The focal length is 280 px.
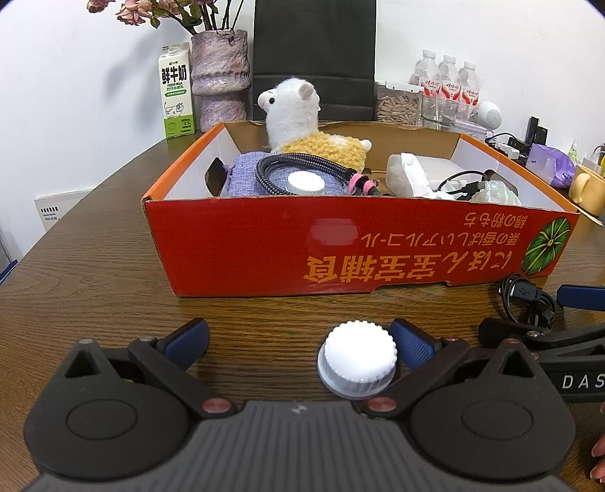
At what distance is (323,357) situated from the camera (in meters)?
0.14

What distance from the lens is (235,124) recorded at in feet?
1.04

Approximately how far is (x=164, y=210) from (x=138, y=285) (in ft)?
0.29

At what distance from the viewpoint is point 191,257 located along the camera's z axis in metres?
0.15

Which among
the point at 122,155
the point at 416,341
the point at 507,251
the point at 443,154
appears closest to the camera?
the point at 416,341

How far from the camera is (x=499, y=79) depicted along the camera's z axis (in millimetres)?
536

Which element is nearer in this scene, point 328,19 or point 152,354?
point 152,354

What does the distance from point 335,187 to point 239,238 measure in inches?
4.31

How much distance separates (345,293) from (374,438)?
0.441 feet

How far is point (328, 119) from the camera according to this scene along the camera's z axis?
1.817 ft

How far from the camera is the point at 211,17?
0.41 metres

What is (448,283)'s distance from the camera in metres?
0.18

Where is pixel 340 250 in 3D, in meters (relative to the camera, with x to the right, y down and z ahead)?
(0.022, -0.002, 0.156)

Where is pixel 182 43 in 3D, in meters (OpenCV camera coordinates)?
(-0.276, -0.490, 0.482)

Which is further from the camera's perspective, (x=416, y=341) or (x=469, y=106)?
(x=469, y=106)

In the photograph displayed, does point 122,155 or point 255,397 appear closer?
point 255,397

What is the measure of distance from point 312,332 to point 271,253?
0.05 meters

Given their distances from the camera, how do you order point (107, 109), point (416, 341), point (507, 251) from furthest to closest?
1. point (107, 109)
2. point (507, 251)
3. point (416, 341)

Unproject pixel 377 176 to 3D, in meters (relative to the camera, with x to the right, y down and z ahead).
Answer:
(0.101, -0.101, 0.353)

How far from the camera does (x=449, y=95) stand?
1.806ft

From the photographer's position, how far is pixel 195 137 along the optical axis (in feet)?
1.87

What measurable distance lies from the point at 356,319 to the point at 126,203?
305 millimetres

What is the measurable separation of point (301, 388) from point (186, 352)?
0.06 meters
